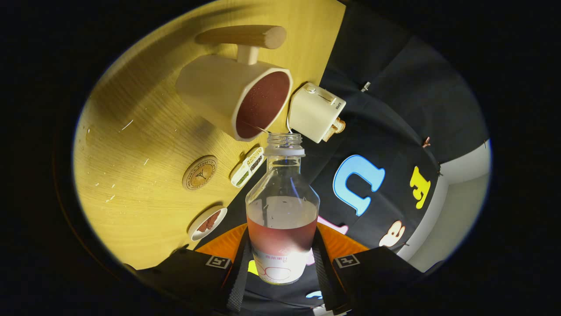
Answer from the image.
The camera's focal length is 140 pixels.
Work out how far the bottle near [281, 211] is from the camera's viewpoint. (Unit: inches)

About 3.7 in.

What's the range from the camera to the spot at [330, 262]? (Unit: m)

About 0.069 m.

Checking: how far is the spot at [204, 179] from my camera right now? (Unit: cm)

About 24.2 cm.

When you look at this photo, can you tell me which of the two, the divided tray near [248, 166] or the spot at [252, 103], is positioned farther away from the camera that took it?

The divided tray near [248, 166].

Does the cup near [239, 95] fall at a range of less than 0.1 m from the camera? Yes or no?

Yes.

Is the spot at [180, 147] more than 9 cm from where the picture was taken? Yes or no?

Yes.

